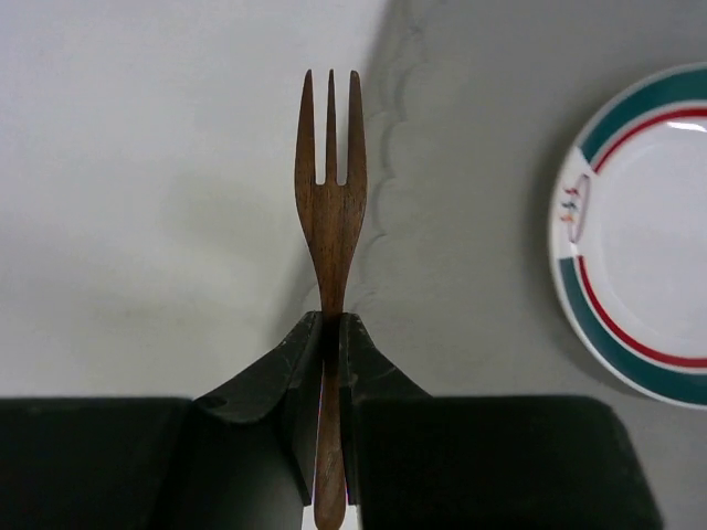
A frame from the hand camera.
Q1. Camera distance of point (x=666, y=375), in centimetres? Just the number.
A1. 25.3

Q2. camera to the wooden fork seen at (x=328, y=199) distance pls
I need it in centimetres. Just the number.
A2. 14.0

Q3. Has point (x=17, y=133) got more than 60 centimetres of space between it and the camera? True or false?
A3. false

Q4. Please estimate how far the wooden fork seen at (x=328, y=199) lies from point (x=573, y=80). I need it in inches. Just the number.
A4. 8.0

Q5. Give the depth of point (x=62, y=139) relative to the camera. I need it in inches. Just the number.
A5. 10.0

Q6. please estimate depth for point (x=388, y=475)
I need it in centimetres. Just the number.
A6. 3.2

